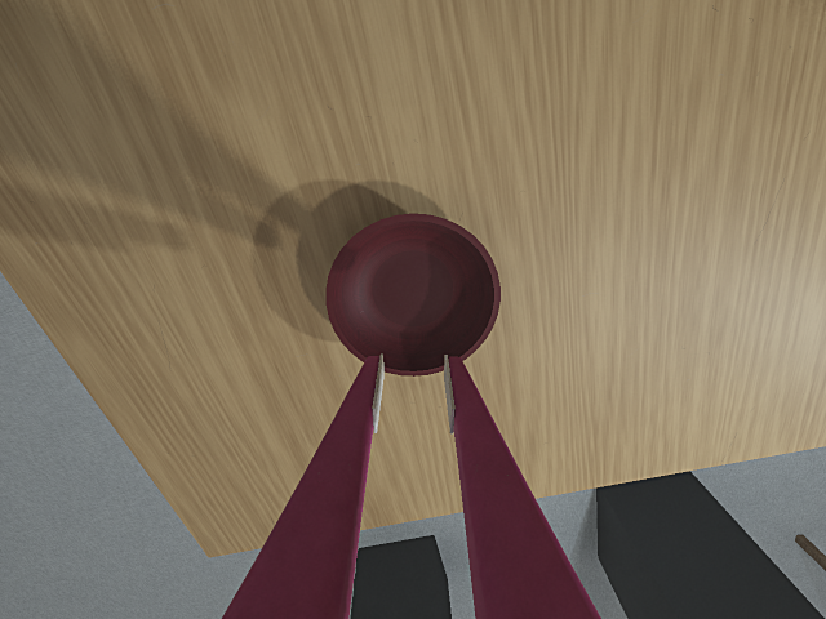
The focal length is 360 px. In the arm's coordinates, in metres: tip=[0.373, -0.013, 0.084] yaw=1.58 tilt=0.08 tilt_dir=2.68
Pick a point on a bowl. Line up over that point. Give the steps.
Bowl: at (413, 293)
Where the gripper would land: (410, 304)
Gap right in the picture ~ 0.002 m
Gap up in the picture ~ 0.006 m
Picture right, in the arm's axes = (cos(yaw), sin(yaw)) = (cos(1.58), sin(1.58)) = (-0.009, 1.000)
Picture up, in the arm's axes = (-sin(yaw), cos(yaw)) = (-1.000, -0.009)
Move = gap right * picture right + gap up * picture up = 0.002 * (-0.009, 1.000) + 0.006 * (-1.000, -0.009) = (-0.006, 0.002) m
New position = tip + move = (0.373, -0.013) + (-0.006, 0.002) = (0.367, -0.011) m
Distance to move = sqrt((-0.006)**2 + 0.002**2) = 0.006 m
Lined up before the move (within 0.02 m)? 0.006 < 0.02, so yes
